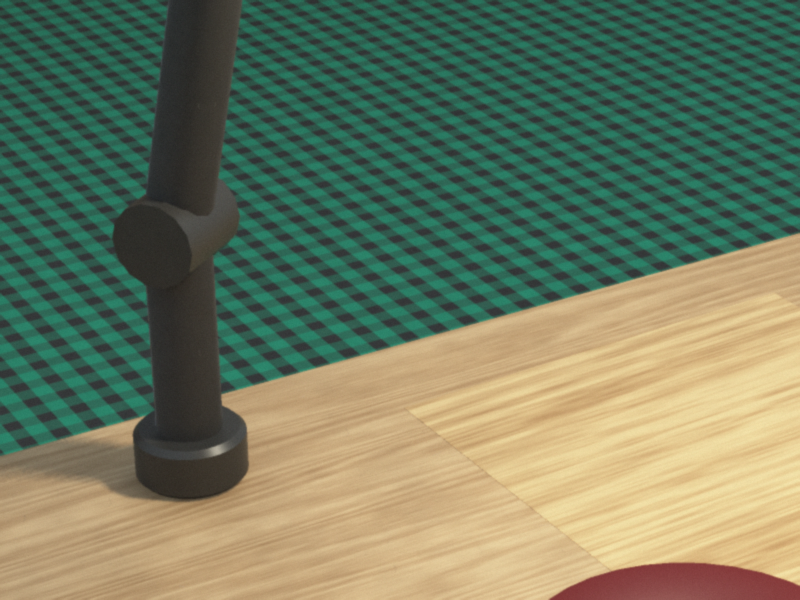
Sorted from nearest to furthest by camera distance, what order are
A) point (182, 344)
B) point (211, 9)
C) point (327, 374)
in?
1. point (211, 9)
2. point (182, 344)
3. point (327, 374)

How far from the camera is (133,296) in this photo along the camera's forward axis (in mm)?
3263

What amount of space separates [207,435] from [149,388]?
57.37 inches

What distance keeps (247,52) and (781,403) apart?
245.0cm

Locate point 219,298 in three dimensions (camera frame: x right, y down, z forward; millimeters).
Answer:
(-233, -2, 3253)

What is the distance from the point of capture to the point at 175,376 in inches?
61.78

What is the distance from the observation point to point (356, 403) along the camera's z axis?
170.4cm

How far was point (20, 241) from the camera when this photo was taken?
342.0cm

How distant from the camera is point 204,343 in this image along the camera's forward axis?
5.133ft

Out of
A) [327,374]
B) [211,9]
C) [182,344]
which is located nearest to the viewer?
[211,9]

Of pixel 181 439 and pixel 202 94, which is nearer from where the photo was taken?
pixel 202 94

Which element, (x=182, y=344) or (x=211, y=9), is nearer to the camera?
(x=211, y=9)

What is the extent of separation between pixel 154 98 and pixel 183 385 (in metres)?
2.344

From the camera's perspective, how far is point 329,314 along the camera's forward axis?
3.206 m

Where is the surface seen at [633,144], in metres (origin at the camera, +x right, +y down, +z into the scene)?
(0.341, -0.227, 3.678)

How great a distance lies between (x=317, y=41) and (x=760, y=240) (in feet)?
3.269

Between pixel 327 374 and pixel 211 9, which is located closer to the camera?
pixel 211 9

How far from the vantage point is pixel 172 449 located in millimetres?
1583

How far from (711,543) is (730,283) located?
362 mm

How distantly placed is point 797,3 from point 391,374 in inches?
102.59

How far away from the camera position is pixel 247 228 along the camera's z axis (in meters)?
3.443

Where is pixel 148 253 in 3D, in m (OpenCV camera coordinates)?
(-0.153, -0.028, 1.525)

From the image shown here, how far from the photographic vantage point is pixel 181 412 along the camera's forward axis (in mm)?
1581
